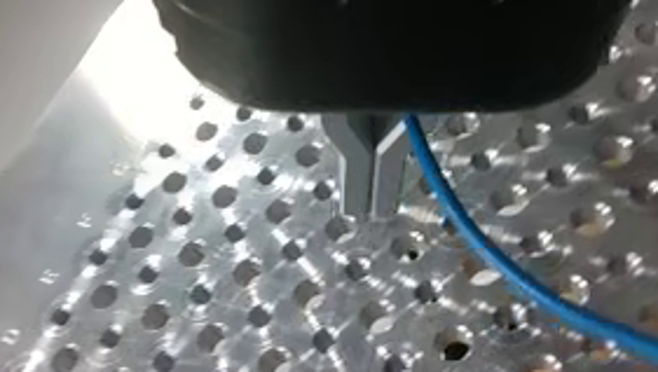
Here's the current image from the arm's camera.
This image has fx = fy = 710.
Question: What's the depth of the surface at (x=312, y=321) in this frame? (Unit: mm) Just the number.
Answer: 182

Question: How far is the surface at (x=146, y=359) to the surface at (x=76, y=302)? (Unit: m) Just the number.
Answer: 0.033

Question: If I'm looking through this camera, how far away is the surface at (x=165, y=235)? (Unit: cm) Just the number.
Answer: 21.2

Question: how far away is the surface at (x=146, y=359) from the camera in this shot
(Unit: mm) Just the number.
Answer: 191

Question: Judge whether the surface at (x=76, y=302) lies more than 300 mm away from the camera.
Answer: Nope.

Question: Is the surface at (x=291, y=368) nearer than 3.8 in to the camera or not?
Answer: Nope.

